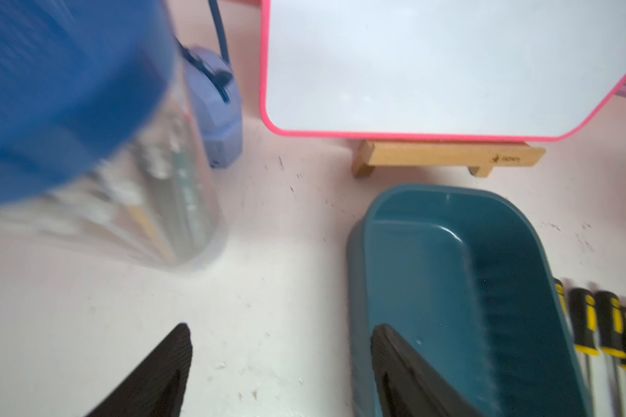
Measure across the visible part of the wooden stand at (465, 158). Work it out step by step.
Real span ≈ 18.8 cm
Edge pixels: (354, 158), (540, 158)
Span in pixels = 540 − 354 = 186 px
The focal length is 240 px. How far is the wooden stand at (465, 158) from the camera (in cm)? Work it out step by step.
Depth = focal length × real span ÷ span in pixels = 240 × 18.8 ÷ 186 = 24.3 cm
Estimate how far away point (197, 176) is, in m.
0.096
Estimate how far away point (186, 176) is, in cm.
8.5
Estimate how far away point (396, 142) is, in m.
0.224
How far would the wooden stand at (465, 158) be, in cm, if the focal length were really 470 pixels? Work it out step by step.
Depth = focal length × real span ÷ span in pixels = 470 × 18.8 ÷ 186 = 47.5 cm
